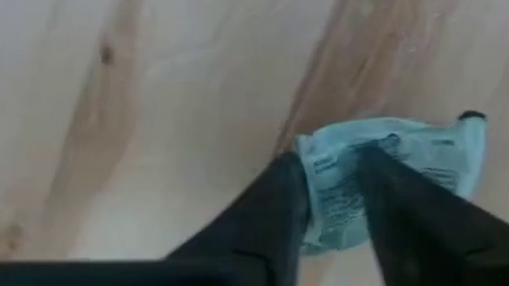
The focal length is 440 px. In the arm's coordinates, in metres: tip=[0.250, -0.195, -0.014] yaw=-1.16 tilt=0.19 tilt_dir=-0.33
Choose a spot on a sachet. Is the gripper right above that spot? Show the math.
Sachet: pixel (340, 187)
Going straight down, the gripper lands at: (327, 162)
Offset right in the image ≈ 0.001 m
Offset up in the image ≈ 0.000 m
Image right, in the arm's axes = (cos(yaw), sin(yaw)) = (cos(-1.16), sin(-1.16)) = (0.399, -0.917)
Image up, in the arm's axes = (-sin(yaw), cos(yaw)) = (0.917, 0.399)
Move = offset right × image right + offset up × image up = 0.001 × (0.399, -0.917) + 0.000 × (0.917, 0.399) = (0.000, -0.001) m
New position = tip + move = (0.250, -0.195) + (0.000, -0.001) = (0.250, -0.196) m
Length of the move = √(0.000² + (-0.001)²) = 0.001 m
Lined up (within 0.02 m)? 0.001 < 0.02, so yes
